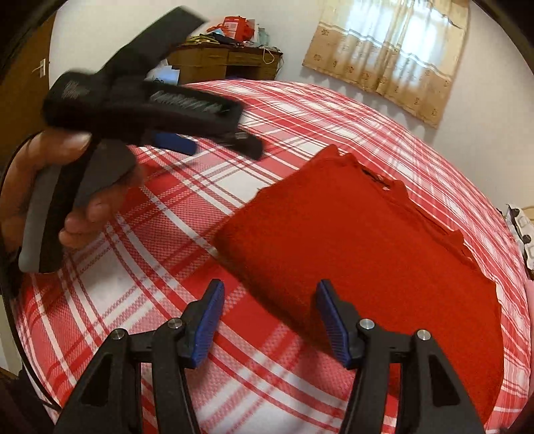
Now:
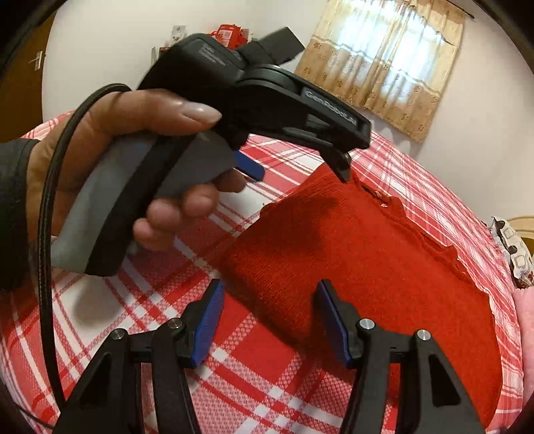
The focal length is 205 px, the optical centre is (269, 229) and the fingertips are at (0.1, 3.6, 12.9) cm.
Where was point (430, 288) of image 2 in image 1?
[432, 275]
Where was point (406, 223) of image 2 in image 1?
[409, 206]
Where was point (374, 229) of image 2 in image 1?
[374, 213]
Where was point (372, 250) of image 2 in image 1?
[372, 235]
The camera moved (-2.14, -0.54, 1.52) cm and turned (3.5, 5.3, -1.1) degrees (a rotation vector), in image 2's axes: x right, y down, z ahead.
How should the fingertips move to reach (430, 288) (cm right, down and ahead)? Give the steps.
In image 1: (432, 275)
Lens distortion: too large to triangulate
Depth by eye: about 16.9 cm
Right of the camera: about 17.9 cm
Down from the camera: about 6.5 cm
From the fingertips = (right, down, depth) - fingertips = (17.9, 6.5, 16.9) - (0.1, 3.6, 12.9) = (17.8, 2.9, 4.0) cm
Would the fingertips close on that exact spot? no
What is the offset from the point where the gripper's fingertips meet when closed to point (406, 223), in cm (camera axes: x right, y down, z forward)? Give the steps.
In image 1: (409, 206)
Lens distortion: significant, but it mostly cancels in the depth
Without the rotation = (409, 206) rotated by (-3.5, -5.3, 1.1) degrees = (383, 222)
Parallax in x = 383 - 406 = -23 px
Pixels from centre = 383 - 269 = 114 px
Depth = (focal length * move right - pixels from centre * move ahead) / parallax = (205 * (-2.14) - 114 * 1.52) / (-23) = (-438.7 - 173.28) / (-23) = -611.98 / (-23) = 26.6 cm
Right of the camera: about 21.2 cm
Down from the camera: about -1.0 cm
From the fingertips = (right, down, depth) - fingertips = (21.2, -1.0, 26.6) - (0.1, 3.6, 12.9) = (21.1, -4.6, 13.7) cm
Would the fingertips close on that exact spot? no
